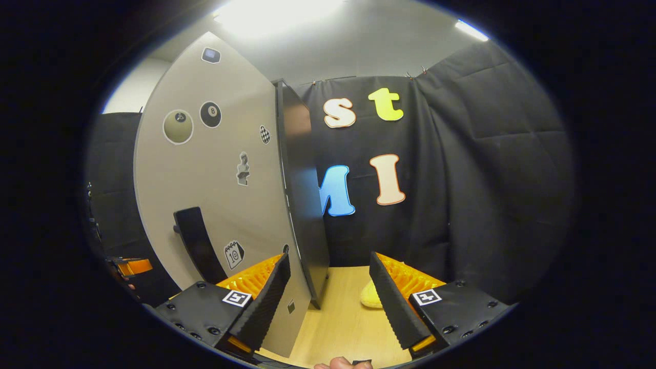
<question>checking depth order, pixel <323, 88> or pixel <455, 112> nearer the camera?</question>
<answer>pixel <455, 112></answer>
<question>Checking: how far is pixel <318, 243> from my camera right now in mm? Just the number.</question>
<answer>576</answer>
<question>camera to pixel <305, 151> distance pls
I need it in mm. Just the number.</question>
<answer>543</answer>
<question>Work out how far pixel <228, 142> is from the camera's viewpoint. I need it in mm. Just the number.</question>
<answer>207</answer>
